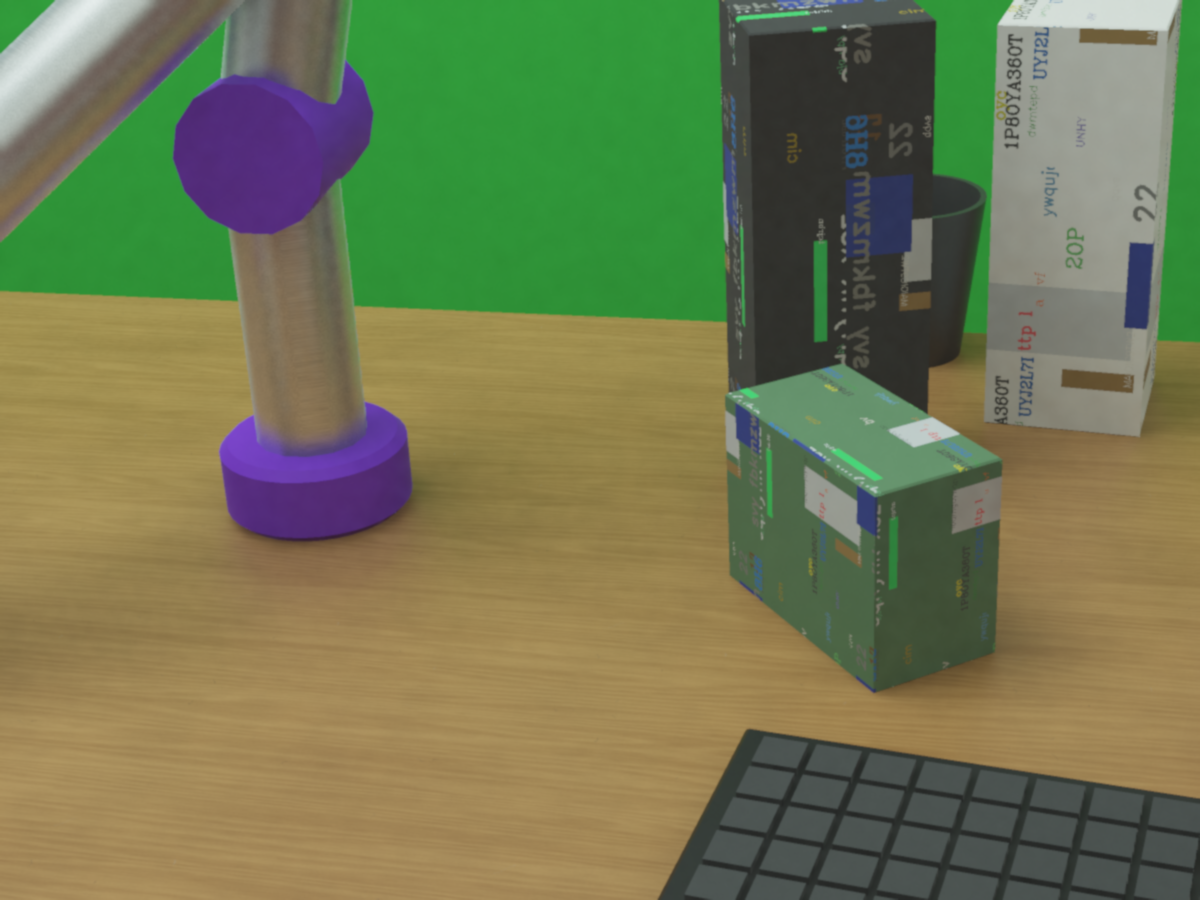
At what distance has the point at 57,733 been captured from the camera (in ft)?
2.522

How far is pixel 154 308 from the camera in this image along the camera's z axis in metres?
1.170

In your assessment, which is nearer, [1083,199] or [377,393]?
[1083,199]

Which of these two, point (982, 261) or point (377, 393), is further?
point (982, 261)

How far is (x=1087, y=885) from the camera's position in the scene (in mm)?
630

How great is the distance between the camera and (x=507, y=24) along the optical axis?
1380 mm

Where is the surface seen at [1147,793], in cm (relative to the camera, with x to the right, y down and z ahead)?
(18.2, 11.4, 67.6)

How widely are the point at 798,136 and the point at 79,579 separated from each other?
36.1cm

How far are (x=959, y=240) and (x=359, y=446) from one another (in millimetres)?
319

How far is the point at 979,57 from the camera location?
1314mm

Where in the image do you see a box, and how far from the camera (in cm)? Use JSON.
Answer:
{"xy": [828, 189], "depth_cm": 84.1}

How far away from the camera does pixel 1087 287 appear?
3.048ft

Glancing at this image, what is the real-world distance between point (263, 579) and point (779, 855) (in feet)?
1.007

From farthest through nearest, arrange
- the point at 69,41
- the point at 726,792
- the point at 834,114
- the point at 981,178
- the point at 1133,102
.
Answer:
the point at 981,178 → the point at 1133,102 → the point at 834,114 → the point at 69,41 → the point at 726,792

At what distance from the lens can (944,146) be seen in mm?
1345

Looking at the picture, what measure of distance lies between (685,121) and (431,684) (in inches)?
26.86

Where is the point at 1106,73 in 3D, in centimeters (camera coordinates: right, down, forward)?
(22.1, -16.4, 88.5)

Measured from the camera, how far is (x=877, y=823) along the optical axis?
0.664 metres
